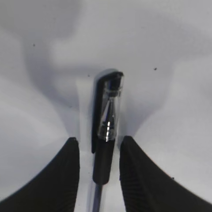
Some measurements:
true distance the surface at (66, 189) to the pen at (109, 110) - 4 centimetres.
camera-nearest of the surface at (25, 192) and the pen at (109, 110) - The surface at (25, 192).
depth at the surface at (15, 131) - 14 centimetres.
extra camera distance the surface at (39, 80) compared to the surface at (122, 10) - 2 centimetres.
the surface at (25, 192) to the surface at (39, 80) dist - 7 centimetres.
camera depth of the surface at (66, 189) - 8 centimetres.
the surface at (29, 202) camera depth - 6 centimetres.
